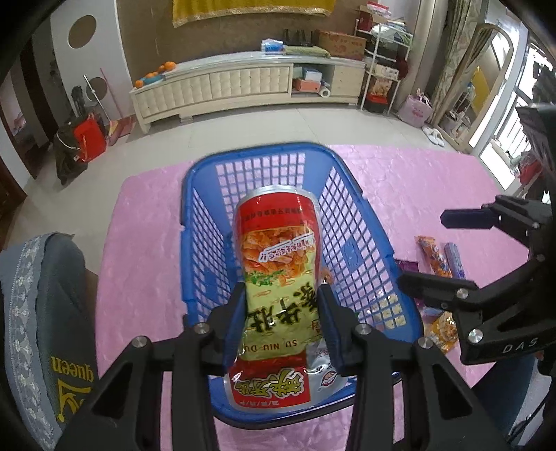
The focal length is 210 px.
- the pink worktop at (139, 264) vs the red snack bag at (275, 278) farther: the pink worktop
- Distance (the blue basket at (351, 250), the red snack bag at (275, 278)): 134 millimeters
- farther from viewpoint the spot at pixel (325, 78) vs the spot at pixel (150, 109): the spot at pixel (325, 78)
